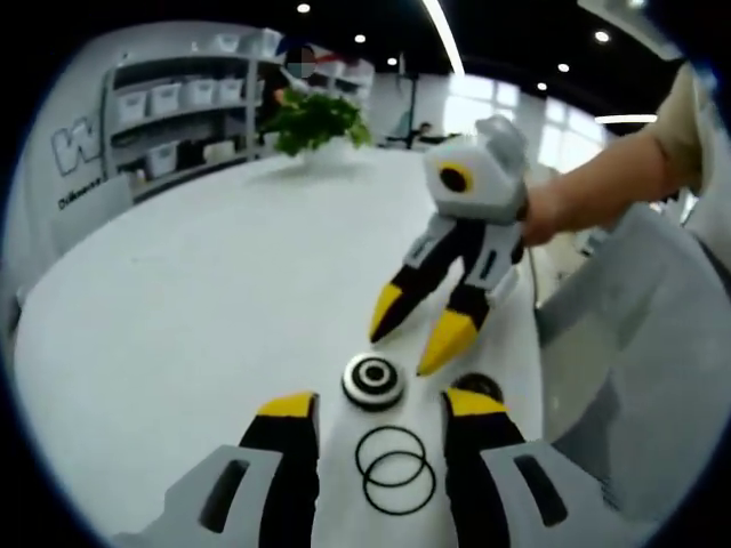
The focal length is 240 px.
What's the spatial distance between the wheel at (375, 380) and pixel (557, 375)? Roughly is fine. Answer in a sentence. The distance is about 20 cm.
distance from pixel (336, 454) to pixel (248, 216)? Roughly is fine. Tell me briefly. Around 44 cm.
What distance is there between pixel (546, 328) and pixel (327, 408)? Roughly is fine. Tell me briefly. Straight line: 26 cm.
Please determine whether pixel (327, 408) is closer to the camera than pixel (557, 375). yes
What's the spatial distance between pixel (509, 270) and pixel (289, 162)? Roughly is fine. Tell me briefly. approx 105 cm
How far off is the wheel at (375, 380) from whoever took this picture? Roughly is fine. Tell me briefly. Somewhere near 15 cm.
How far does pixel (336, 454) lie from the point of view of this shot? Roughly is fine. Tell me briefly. Approximately 12 cm.
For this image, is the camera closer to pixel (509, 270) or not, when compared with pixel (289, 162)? yes
